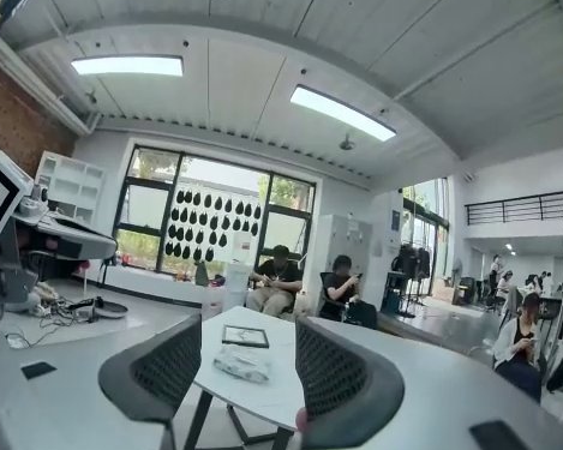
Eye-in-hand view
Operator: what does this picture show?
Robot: a wide-angle view of a bright indoor workspace with a small white table in front and several people sitting around the room.
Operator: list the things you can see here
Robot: there's a white table with a soft pack and a dark-framed flat item on it, black gripper jaws, seated people, windows, rows of dark hanging items, a shelf, lockers, clothes on a rack and ceiling lights.
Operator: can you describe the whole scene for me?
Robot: it's a big, bright room with a white ceiling, long lights and large windows, seen through a fisheye lens. two black gripper jaws reach over a white table holding a plastic-looking pack and a flat framed item. a few people are sitting further back, some looking at their phones, and there's a messy pile of cables on the left.
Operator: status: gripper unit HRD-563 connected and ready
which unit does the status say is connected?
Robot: HRD-563
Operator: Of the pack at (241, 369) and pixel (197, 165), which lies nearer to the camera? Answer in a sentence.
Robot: The pack at (241, 369) is nearer.
